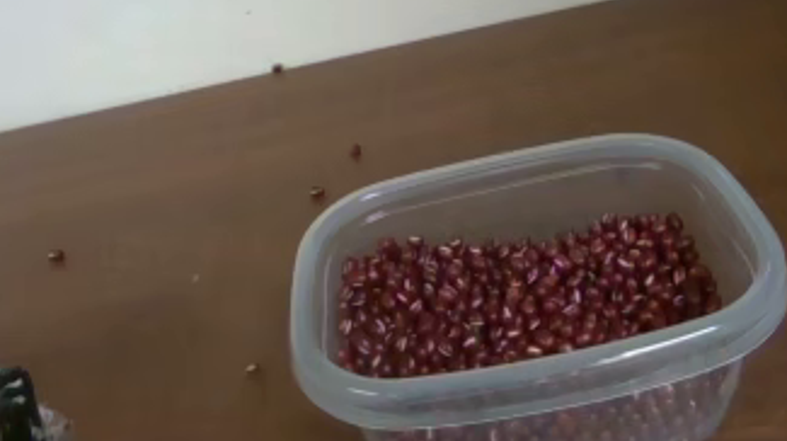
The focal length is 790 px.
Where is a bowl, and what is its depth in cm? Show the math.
Position in the image: (594, 408)
Endpoints: (295, 365), (786, 266)
Apparent size = sqrt((786 - 295)^2 + (365 - 266)^2) = 501 px
Physical size: about 15.4 cm
Depth = focal length * physical size / apparent size = 790 * 15.4 / 501 = 24.3 cm
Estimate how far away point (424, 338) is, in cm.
28.0
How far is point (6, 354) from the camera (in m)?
0.388
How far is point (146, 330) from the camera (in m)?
0.384
